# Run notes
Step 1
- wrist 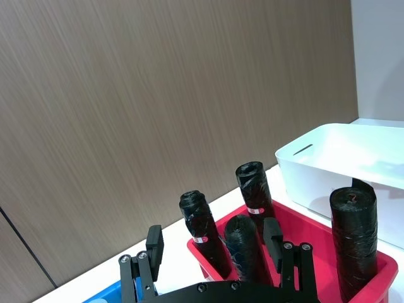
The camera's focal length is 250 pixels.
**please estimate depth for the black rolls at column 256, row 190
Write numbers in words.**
Three hundred ninety-two millimetres.

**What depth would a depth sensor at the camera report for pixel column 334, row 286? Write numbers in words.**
Three hundred forty-eight millimetres.

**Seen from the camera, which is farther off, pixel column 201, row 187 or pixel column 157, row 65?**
Pixel column 201, row 187.

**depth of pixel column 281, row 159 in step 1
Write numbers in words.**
Five hundred eight millimetres.

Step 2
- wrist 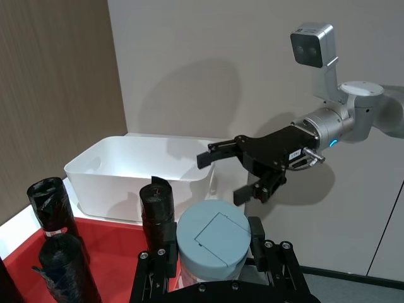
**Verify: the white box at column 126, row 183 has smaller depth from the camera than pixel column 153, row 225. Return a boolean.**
False

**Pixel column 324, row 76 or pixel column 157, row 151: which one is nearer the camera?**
Pixel column 324, row 76.

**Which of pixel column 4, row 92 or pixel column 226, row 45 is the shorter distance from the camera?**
Pixel column 4, row 92.

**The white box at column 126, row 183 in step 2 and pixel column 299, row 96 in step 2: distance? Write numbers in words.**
Six hundred forty-seven millimetres.

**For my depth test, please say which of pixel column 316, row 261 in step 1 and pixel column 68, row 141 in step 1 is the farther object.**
Pixel column 68, row 141 in step 1.

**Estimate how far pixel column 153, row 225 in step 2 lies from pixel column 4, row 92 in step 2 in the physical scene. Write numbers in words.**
Four hundred forty-nine millimetres.

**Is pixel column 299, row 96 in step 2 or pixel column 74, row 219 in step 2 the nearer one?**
Pixel column 74, row 219 in step 2.

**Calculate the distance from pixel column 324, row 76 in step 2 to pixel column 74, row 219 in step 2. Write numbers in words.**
Four hundred eighteen millimetres.

